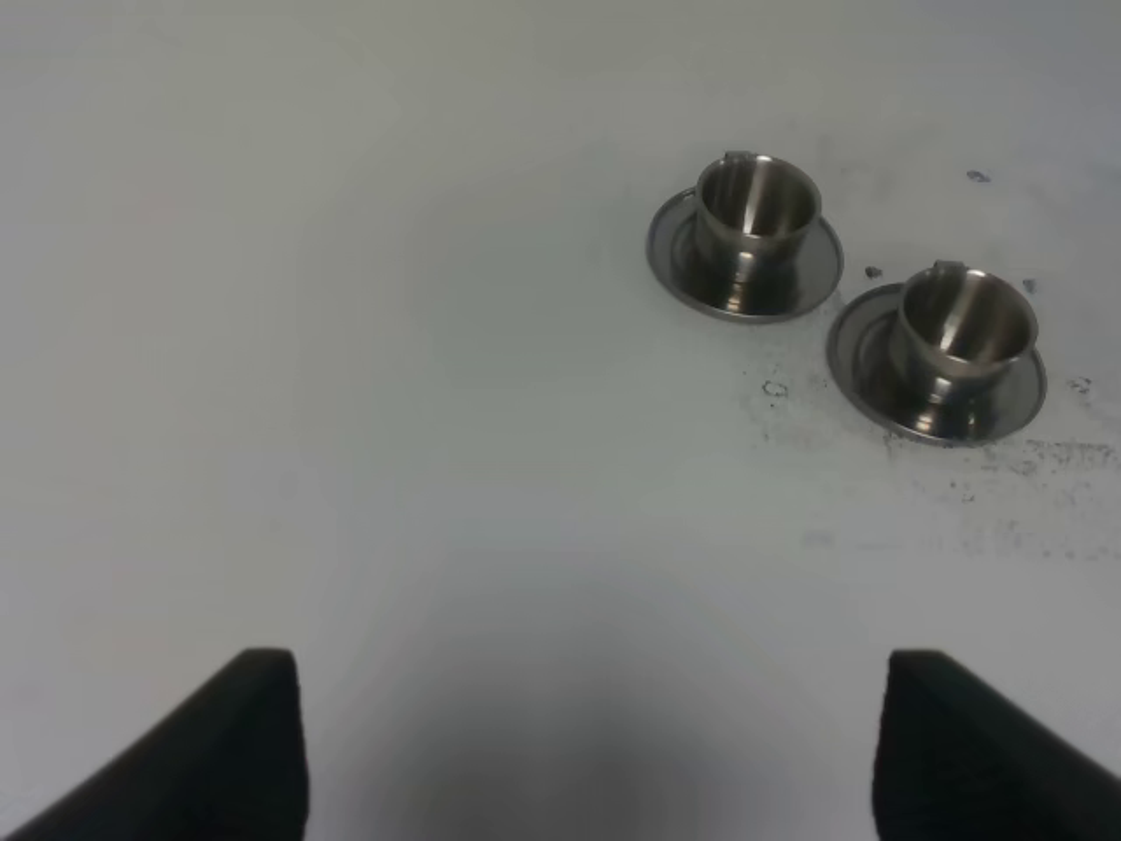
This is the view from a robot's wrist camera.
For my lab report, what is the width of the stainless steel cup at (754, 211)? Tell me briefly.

I'd estimate 2.1 inches.

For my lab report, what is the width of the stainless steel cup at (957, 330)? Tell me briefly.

2.4 inches or so.

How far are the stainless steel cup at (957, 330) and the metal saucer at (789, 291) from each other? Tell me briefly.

Straight line: 3.0 inches.

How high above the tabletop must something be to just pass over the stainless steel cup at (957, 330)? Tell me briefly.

Its top is 1.6 inches up.

